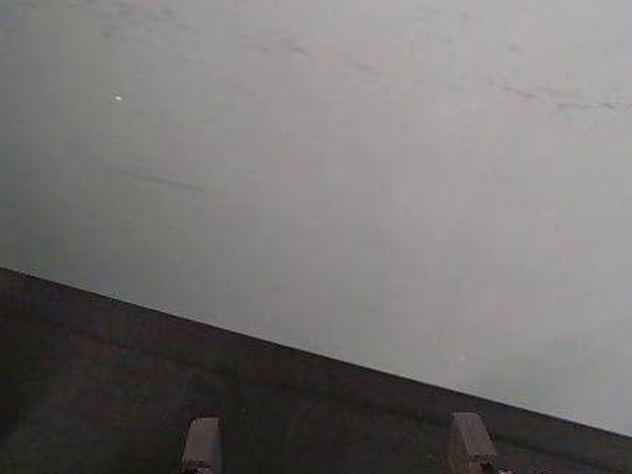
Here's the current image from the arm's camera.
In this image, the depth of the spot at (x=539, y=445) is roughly 13.3 inches.
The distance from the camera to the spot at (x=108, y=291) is 29.6 inches.
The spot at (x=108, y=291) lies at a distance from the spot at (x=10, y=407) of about 18.5 inches.
